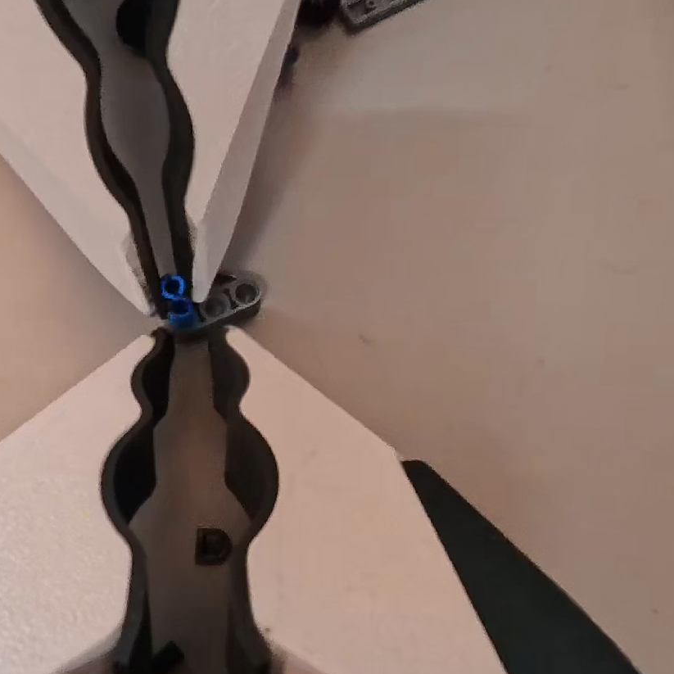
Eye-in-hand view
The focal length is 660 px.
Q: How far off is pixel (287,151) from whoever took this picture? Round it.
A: 18 cm
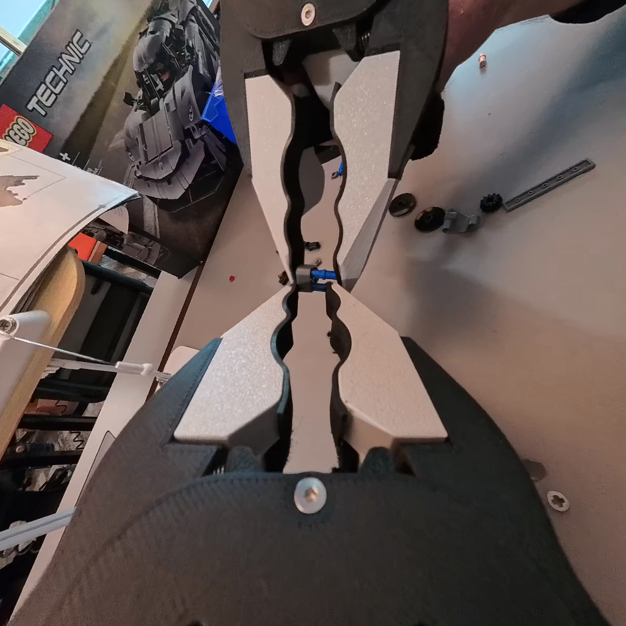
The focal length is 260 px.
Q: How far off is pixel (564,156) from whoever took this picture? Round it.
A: 18 cm
